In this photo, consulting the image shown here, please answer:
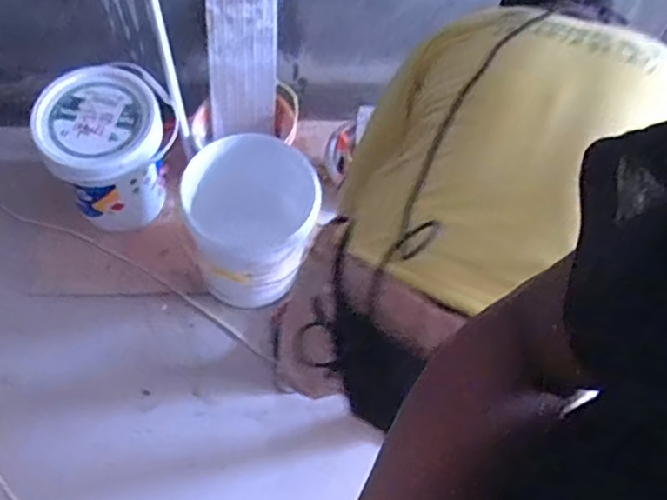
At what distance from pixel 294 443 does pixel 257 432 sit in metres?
0.090

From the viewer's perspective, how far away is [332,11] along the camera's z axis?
1.501 meters

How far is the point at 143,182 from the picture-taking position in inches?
57.09

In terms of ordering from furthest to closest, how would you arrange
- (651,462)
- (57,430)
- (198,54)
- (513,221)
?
(198,54) > (57,430) > (513,221) > (651,462)

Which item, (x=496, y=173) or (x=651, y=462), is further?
(x=496, y=173)

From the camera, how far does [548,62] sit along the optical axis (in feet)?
2.352

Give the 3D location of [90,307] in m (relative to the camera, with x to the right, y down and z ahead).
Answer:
(-0.648, 0.154, 1.529)

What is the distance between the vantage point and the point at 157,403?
4.610 feet

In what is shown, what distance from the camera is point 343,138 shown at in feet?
5.370

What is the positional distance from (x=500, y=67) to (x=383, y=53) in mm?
980

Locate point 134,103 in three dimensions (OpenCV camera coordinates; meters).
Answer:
(-0.482, -0.356, 1.410)

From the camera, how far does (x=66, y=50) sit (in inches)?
60.39

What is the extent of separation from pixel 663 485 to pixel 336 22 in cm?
135.7

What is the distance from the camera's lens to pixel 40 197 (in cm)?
162.4

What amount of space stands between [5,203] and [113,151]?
0.480 m

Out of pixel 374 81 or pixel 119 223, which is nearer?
pixel 119 223

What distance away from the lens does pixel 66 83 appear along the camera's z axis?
1411 millimetres

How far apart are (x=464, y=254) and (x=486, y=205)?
0.054m

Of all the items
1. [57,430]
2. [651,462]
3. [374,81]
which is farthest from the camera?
[374,81]

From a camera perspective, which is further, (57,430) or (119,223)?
(119,223)

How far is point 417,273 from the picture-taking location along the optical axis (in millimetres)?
638

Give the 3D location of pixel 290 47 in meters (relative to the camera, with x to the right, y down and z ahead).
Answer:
(-0.118, -0.532, 1.603)

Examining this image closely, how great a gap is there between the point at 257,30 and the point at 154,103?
321 millimetres
